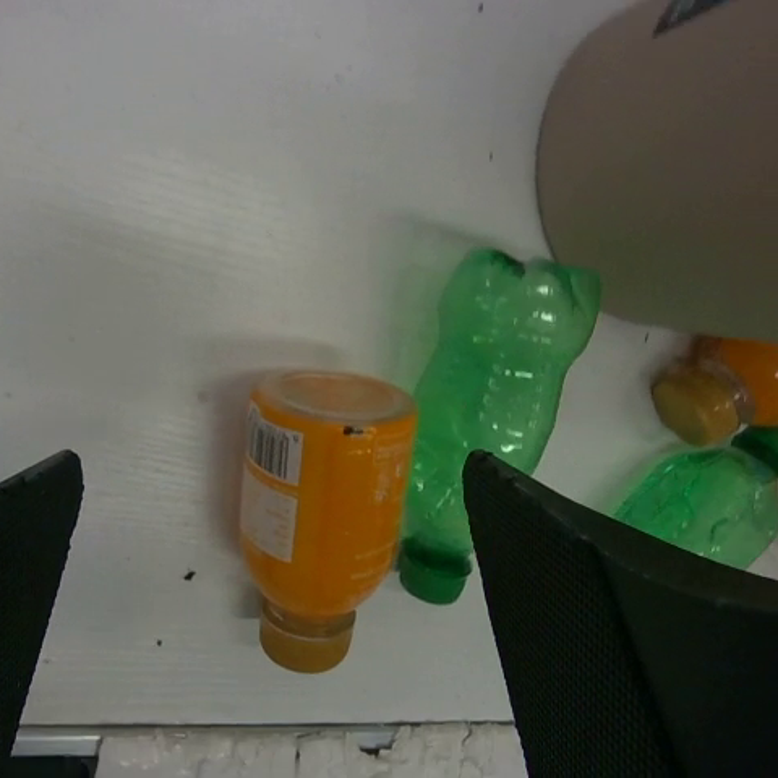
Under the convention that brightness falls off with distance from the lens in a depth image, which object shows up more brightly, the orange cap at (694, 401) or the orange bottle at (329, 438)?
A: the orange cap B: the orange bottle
B
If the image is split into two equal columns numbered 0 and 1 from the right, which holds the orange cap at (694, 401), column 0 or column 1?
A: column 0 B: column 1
A
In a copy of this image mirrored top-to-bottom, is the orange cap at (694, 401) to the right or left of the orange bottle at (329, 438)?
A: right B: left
A
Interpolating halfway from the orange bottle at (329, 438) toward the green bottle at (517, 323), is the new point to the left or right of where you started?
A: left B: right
B
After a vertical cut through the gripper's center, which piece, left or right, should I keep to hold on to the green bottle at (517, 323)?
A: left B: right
B
